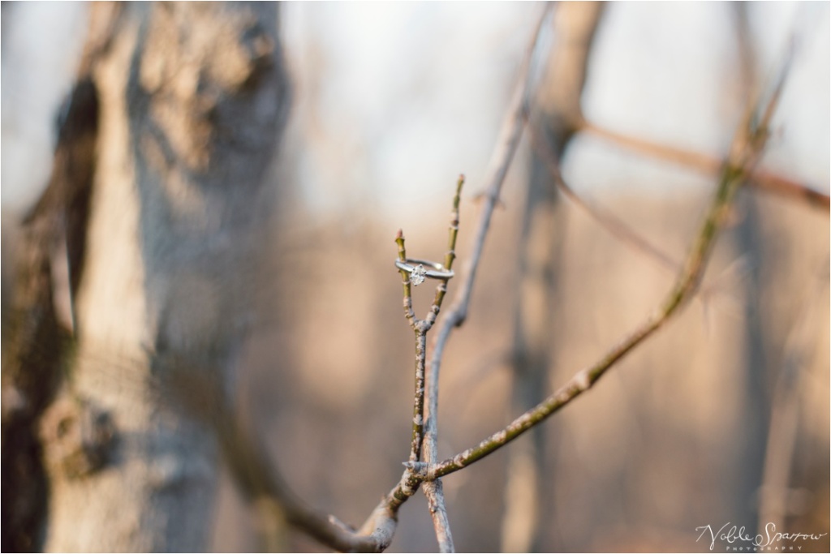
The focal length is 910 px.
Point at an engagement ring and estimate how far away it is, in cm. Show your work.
Pixel: (422, 272)
Opposite edges: (395, 266), (454, 274)
Apparent size = √((454 − 395)² + (274 − 266)²) = 60 px
Actual size ≈ 2.0 cm
Distance from the camera = focal length × actual size / apparent size = 910 × 2.0 / 60 = 30.3 cm
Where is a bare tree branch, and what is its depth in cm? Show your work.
Pixel: (669, 307)
Opposite edges: (429, 479), (789, 57)
Apparent size = √((789 − 429)² + (479 − 57)²) = 555 px
Actual size ≈ 19.1 cm
Distance from the camera = focal length × actual size / apparent size = 910 × 19.1 / 555 = 31.3 cm
